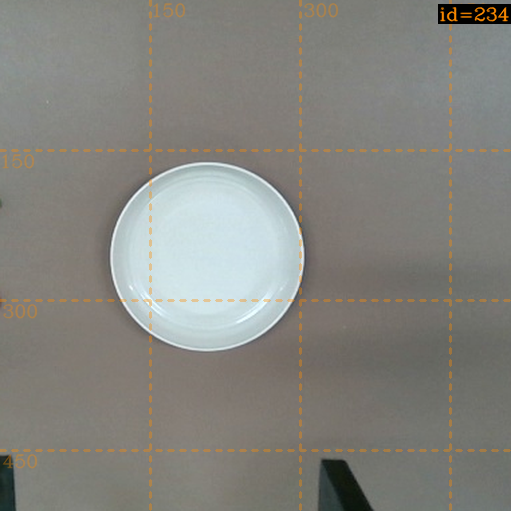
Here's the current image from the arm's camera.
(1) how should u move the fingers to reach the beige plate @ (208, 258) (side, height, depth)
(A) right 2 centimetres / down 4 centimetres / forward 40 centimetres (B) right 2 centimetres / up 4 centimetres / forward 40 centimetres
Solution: B
